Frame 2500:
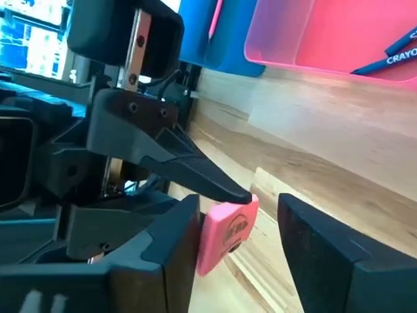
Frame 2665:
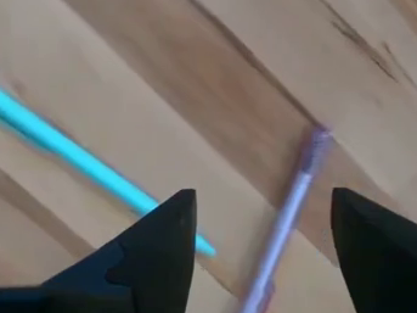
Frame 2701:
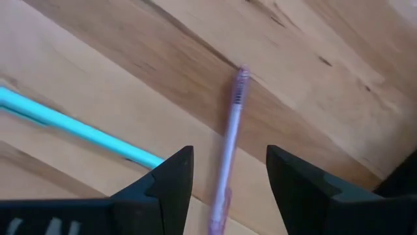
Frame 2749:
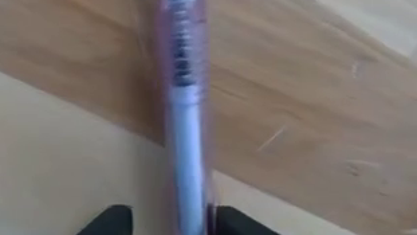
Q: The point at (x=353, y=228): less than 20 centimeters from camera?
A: yes
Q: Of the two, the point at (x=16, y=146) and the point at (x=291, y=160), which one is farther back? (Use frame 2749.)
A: the point at (x=291, y=160)
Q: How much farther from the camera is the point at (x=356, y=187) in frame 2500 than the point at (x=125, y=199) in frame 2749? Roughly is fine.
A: 14 centimeters
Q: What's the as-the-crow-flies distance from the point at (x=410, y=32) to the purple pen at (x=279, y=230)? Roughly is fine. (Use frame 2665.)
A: 11 centimeters
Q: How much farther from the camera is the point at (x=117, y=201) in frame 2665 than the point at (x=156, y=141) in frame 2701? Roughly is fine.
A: 6 centimeters
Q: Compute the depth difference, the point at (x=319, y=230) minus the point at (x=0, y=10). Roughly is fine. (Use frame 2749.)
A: 4 centimeters
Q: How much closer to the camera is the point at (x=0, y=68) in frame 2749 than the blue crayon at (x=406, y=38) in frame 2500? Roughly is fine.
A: 13 centimeters
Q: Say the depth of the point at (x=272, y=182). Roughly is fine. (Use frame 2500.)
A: 33 centimeters
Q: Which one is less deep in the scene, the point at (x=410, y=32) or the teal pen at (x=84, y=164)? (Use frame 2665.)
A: the point at (x=410, y=32)
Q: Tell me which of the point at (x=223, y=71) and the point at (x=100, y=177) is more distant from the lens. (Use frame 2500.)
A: the point at (x=223, y=71)
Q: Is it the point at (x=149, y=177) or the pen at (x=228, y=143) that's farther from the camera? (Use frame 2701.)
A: the pen at (x=228, y=143)
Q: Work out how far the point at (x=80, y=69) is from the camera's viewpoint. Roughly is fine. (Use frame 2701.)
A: 13 centimeters
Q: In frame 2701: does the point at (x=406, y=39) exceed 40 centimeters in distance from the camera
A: no
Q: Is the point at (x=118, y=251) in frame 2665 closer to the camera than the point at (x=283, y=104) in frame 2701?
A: yes
